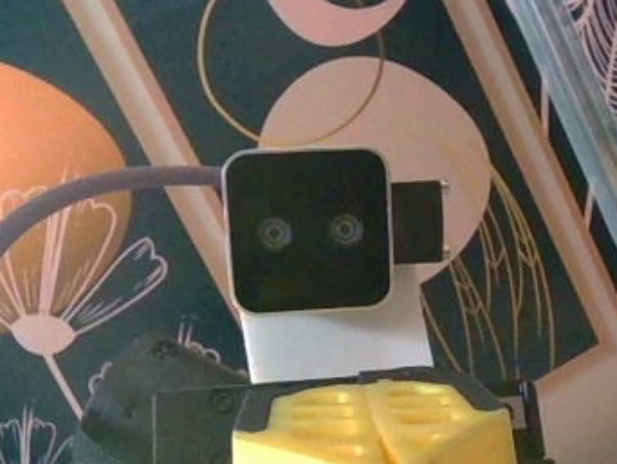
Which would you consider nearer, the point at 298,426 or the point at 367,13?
the point at 298,426

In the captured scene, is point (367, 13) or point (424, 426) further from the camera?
point (367, 13)

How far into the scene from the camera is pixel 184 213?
2.427 ft

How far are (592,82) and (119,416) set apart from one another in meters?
0.671

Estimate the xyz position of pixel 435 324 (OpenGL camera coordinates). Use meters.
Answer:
(0.140, -0.101, -0.766)

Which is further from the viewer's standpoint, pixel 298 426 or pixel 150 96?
pixel 150 96

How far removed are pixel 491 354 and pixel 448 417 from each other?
68.0 centimetres

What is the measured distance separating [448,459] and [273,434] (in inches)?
1.31

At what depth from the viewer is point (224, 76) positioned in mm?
747

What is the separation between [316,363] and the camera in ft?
0.640

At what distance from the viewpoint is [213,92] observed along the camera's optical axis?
0.746 metres

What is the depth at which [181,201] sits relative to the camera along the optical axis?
74.0 centimetres

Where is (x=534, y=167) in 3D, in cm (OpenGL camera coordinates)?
(25.3, 7.2, -78.0)

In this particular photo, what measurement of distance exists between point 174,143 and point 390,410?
25.05 inches

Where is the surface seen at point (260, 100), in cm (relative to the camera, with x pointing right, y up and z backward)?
(-4.6, 13.3, -75.1)

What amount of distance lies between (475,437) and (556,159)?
0.727 m

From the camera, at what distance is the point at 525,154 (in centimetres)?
78.0

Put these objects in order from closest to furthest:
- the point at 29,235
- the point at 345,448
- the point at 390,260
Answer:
the point at 345,448 < the point at 390,260 < the point at 29,235

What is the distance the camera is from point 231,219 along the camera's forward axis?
18.8 cm

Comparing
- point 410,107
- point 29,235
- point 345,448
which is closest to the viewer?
point 345,448

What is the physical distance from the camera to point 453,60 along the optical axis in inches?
30.44

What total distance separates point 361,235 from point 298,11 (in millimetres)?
611

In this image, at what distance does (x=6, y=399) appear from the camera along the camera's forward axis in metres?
0.717
